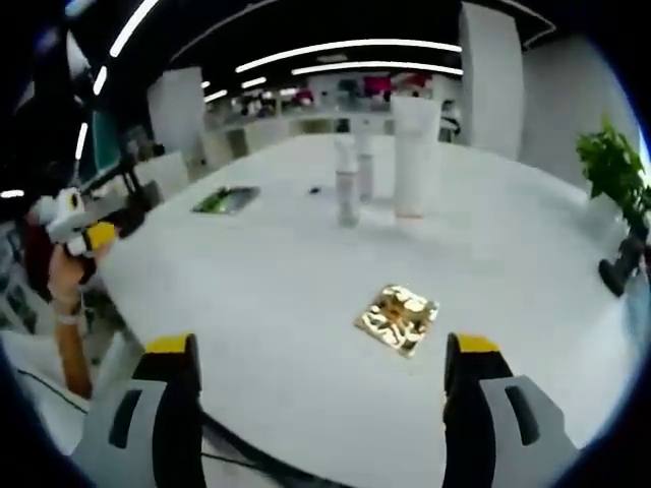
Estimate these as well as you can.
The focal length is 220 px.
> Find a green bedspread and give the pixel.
This image doesn't seem to have a green bedspread in it.
> Depth estimate for the slim bottle at column 347, row 185, please.
28.6 cm
> Find a tall white tube. Give the pixel, then the depth in cm.
column 413, row 140, 21.2 cm
> Give a pixel on the gold foil sachet, and its distance along the optical axis in cm.
column 396, row 317, 19.1 cm
